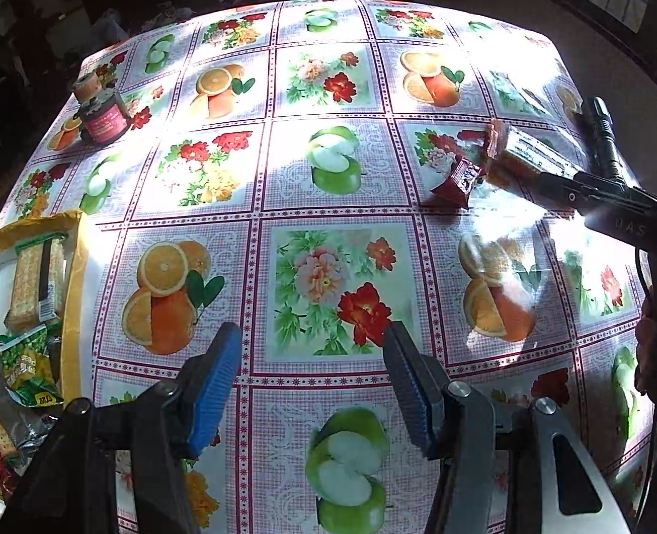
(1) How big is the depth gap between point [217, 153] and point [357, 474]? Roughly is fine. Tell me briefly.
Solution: Depth-wise, point [217, 153] exceeds point [357, 474] by 11 cm.
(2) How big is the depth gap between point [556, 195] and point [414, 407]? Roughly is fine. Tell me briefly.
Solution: Depth-wise, point [556, 195] exceeds point [414, 407] by 9 cm.
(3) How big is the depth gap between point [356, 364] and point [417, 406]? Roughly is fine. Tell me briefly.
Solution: Depth-wise, point [356, 364] exceeds point [417, 406] by 11 cm.
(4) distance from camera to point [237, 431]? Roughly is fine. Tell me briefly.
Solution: Point [237, 431] appears at a camera distance of 16 cm.
